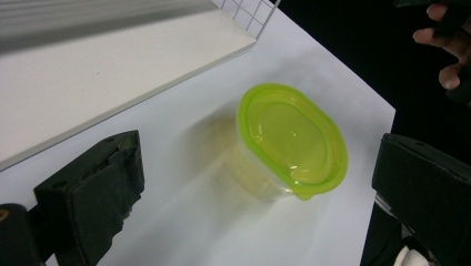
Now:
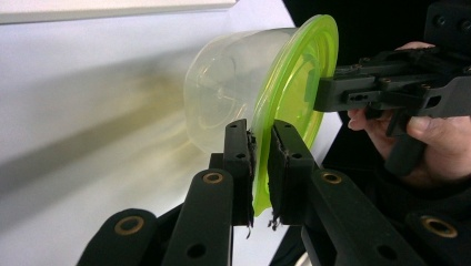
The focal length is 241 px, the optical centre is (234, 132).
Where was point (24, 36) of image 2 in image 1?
[127, 117]
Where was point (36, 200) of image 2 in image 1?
[161, 224]
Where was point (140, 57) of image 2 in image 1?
[199, 107]
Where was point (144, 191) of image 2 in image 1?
[231, 207]
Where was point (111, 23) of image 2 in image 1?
[173, 90]
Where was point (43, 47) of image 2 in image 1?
[139, 120]
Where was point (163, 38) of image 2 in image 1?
[211, 88]
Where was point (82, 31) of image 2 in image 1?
[158, 102]
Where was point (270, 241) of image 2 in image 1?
[355, 235]
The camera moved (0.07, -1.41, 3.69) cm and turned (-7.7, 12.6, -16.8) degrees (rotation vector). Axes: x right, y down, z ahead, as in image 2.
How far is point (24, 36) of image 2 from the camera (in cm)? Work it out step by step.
In image 1: (127, 117)
Lens distortion: small
Corrected for the turn = (127, 117) rotated by (7.7, -12.6, 16.8) degrees = (68, 36)
Shift in x = 68 − 24 = 44 px
Pixels from centre = 68 − 234 = -166 px
Depth = (focal length × move right − pixels from centre × move ahead) / shift = (241 × 0.07 − (-166) × 3.69) / 44 = (16.87 − (-612.54)) / 44 = 629.41 / 44 = 14.3 cm
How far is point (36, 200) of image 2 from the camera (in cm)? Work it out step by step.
In image 1: (161, 224)
Lens distortion: small
Corrected for the turn = (161, 224) rotated by (7.7, -12.6, 16.8) degrees = (81, 162)
Shift in x = 81 − 36 = 45 px
Pixels from centre = 81 − 234 = -153 px
Depth = (focal length × move right − pixels from centre × move ahead) / shift = (241 × 0.07 − (-153) × 3.69) / 45 = (16.87 − (-564.57)) / 45 = 581.44 / 45 = 12.9 cm
